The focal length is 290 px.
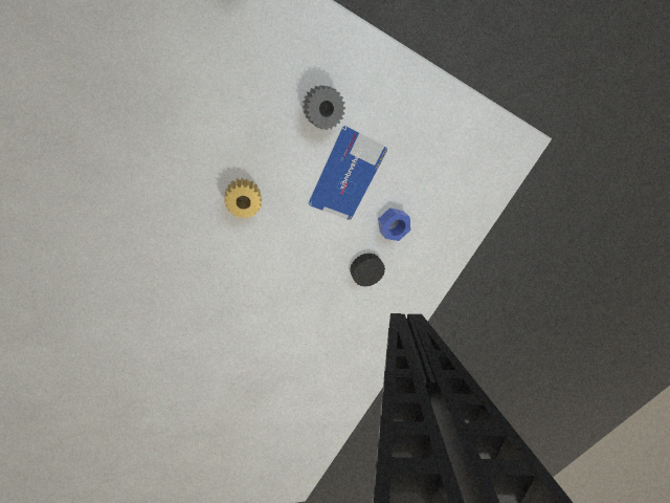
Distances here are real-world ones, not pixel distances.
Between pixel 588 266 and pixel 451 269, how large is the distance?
5.463 feet

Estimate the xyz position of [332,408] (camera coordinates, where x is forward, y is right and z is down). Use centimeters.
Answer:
(51.7, -0.5, 27.8)

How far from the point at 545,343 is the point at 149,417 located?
2.221 m

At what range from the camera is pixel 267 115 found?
0.256m

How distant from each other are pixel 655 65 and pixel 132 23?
161.5 cm

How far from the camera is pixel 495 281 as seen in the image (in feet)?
4.676

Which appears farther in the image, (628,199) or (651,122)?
(628,199)

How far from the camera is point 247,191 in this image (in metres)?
0.263

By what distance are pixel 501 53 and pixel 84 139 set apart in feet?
3.548

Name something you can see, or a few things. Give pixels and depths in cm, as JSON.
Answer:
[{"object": "nut", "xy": [398, 228], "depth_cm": 34.7}, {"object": "cap", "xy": [367, 269], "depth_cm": 35.8}, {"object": "gear", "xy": [240, 204], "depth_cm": 27.6}, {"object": "card", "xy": [348, 173], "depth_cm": 30.1}]

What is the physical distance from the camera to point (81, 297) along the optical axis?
29.5cm

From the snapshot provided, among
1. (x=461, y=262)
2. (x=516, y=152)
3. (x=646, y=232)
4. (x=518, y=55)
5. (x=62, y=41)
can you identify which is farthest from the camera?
(x=646, y=232)

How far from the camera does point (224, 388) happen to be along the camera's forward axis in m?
0.418

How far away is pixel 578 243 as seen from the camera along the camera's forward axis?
1.444 metres

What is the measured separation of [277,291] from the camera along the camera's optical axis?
35.6cm

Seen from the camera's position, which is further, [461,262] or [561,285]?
[561,285]

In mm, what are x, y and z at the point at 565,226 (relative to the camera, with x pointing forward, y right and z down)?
(1356, 1073, -114)

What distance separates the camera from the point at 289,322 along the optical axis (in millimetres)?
386
